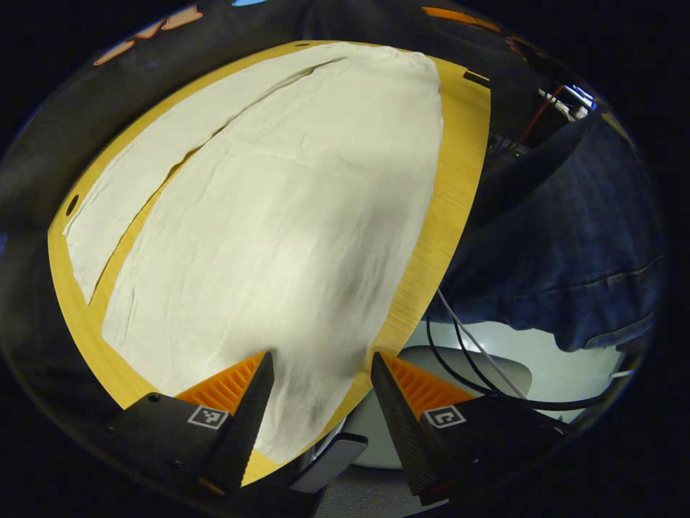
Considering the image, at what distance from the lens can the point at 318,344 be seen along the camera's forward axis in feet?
0.473

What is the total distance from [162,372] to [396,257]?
0.750 ft

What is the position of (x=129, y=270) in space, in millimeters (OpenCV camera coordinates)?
(-211, 11, 151)

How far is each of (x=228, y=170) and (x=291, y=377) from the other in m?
0.207

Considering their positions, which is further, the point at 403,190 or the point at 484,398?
the point at 403,190

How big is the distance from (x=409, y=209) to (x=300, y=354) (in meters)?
0.145

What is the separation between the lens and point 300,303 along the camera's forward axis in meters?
0.151

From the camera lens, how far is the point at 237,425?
63 millimetres

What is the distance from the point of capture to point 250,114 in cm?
20.6

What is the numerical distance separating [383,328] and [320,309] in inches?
1.80

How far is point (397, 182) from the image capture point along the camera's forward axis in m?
0.179

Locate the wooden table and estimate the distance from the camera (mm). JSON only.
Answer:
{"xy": [459, 173], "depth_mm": 185}

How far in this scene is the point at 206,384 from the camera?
0.088 m

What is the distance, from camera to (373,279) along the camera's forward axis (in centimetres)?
15.7

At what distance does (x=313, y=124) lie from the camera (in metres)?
0.199

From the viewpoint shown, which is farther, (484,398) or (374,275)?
(374,275)

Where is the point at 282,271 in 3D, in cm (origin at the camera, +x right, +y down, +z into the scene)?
(-4.4, 1.0, 15.7)

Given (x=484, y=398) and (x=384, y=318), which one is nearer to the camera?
(x=484, y=398)
